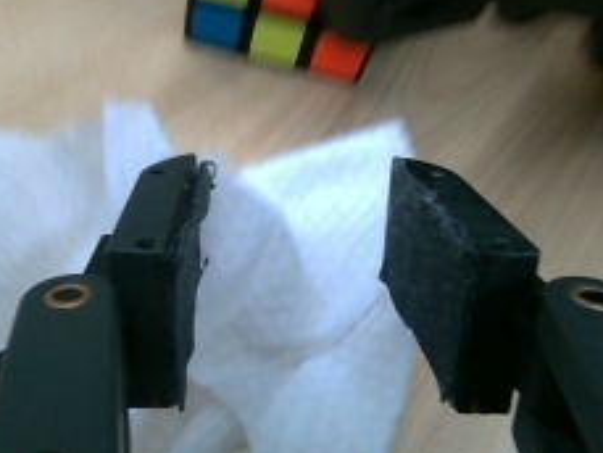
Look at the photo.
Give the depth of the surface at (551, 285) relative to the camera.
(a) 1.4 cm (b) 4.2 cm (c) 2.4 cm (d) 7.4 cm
(d) 7.4 cm
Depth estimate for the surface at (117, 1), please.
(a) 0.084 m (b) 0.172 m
(b) 0.172 m
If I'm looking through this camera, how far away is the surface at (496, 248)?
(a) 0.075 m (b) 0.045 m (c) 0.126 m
(a) 0.075 m
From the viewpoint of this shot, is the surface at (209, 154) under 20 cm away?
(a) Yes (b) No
(a) Yes
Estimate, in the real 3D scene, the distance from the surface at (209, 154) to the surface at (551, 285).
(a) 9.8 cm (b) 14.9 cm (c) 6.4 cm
(a) 9.8 cm
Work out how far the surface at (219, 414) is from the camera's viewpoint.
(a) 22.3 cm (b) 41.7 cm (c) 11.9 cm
(c) 11.9 cm
